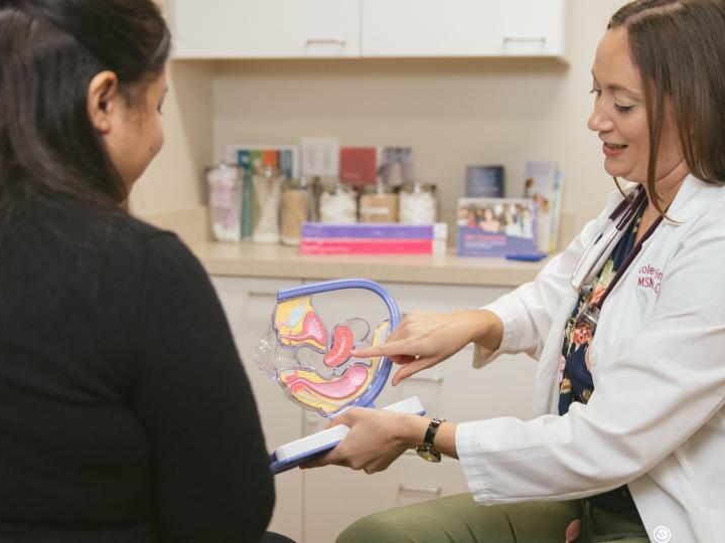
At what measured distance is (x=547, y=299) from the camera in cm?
169

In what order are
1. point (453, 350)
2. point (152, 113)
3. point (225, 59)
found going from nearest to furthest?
1. point (152, 113)
2. point (453, 350)
3. point (225, 59)

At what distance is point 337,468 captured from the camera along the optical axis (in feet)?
8.37

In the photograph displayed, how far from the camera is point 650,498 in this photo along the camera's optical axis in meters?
1.24

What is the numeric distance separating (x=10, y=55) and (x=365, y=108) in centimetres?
214

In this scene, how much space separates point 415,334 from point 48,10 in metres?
0.77

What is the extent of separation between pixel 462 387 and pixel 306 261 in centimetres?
51

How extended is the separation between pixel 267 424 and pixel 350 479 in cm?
26

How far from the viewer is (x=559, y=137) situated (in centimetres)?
287

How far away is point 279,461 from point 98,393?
0.37m

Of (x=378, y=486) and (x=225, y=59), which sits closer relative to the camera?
(x=378, y=486)

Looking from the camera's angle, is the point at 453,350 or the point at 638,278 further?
the point at 453,350

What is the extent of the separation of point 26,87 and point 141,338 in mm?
250

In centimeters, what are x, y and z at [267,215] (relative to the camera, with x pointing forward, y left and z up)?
(295, 28, 16)

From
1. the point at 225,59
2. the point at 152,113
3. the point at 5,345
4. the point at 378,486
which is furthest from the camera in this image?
the point at 225,59

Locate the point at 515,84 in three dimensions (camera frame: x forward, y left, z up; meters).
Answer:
(2.89, -0.44, 0.54)

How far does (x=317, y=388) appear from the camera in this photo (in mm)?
1380

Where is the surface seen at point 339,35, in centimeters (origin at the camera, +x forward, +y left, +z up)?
(269, 6, 64)

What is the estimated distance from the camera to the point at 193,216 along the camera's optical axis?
2990 mm

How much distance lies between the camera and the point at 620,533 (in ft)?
4.30

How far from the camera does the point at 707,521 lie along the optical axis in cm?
118

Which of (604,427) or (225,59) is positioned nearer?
(604,427)

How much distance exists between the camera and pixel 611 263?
4.90ft
